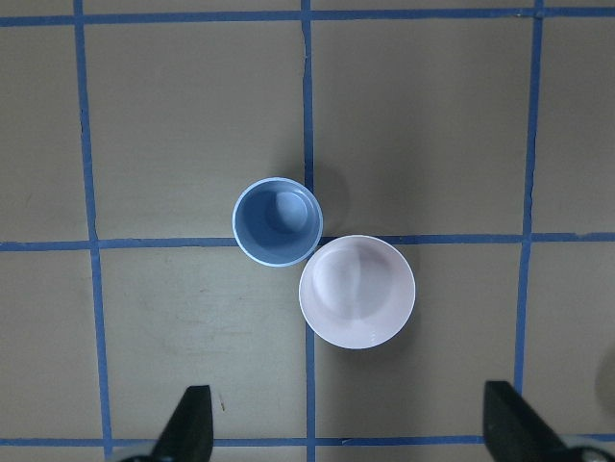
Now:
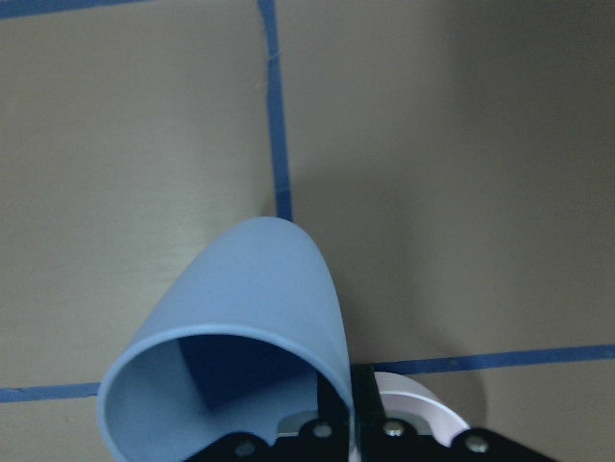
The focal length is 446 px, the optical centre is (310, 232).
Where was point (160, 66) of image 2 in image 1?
[245, 57]
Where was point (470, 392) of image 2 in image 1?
[407, 259]
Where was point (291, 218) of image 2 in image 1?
[311, 147]
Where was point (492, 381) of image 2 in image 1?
[420, 253]
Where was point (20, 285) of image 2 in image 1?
[147, 177]
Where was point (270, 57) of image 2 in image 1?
[306, 56]
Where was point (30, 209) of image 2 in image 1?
[160, 132]
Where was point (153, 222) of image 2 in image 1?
[231, 145]
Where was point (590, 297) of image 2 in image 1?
[477, 205]
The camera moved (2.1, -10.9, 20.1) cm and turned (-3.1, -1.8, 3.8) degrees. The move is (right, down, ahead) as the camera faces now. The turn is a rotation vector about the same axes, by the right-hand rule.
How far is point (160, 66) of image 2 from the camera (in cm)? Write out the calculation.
Match in image 1: (245, 57)
Lens distortion: small
Without the rotation = (245, 57) rotated by (3.1, 1.8, -3.8) degrees = (245, 34)
Shift in x = 245 − 160 = 85 px
Pixels from centre = 245 − 310 = -65 px
Depth = (focal length × move right − pixels from centre × move ahead) ÷ shift = (446 × 2.1 − (-65) × 20.1) ÷ 85 = (936.6 − (-1306.5)) ÷ 85 = 2243.1 ÷ 85 = 26.4 cm
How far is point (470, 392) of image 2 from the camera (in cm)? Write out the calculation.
Match in image 1: (407, 259)
Lens distortion: small
Without the rotation = (407, 259) rotated by (3.1, 1.8, -3.8) degrees = (422, 228)
Shift in y = 228 − 392 = -164 px
Pixels from centre = 228 − 232 = -4 px
Depth = (focal length × move down − pixels from centre × move ahead) ÷ shift = (446 × (-10.9) − (-4) × 20.1) ÷ (-164) = (-4861.4 − (-80.4)) ÷ (-164) = -4781 ÷ (-164) = 29.2 cm
